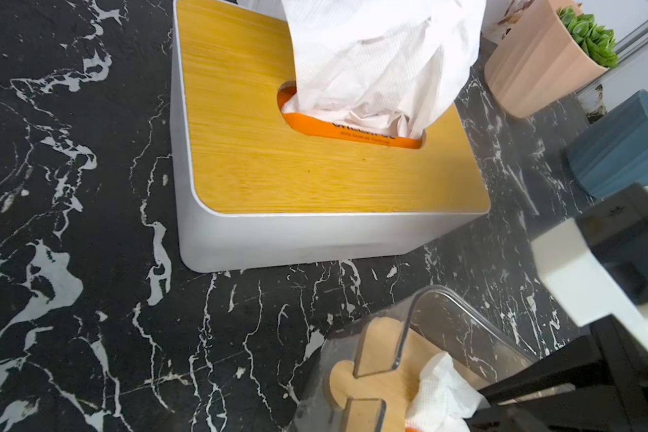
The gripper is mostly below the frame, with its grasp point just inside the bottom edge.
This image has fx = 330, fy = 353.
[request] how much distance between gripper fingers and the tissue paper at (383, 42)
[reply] It measures 17.2 centimeters.
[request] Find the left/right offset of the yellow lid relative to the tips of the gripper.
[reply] Maybe 4.0 centimeters to the left.
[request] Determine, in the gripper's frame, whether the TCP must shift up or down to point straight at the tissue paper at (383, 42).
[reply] Move the gripper up.
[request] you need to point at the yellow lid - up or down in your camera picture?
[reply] Up in the wrist-cam view.
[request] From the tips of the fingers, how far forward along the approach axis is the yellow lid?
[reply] 10.0 centimeters or so.
